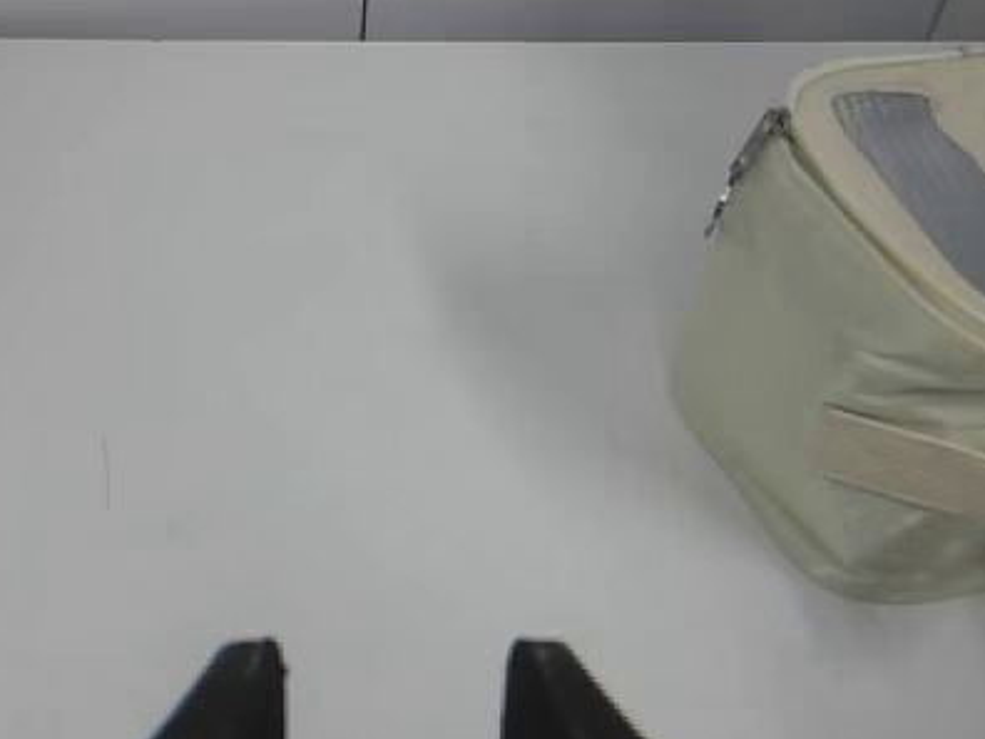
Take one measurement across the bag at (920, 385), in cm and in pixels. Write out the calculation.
Real span: about 19.1 cm
Edge pixels: (920, 55), (920, 603)
Span in the image = 603 - 55 = 548 px
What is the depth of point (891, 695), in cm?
40.8
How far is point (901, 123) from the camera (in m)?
0.414
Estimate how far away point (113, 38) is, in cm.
68.2
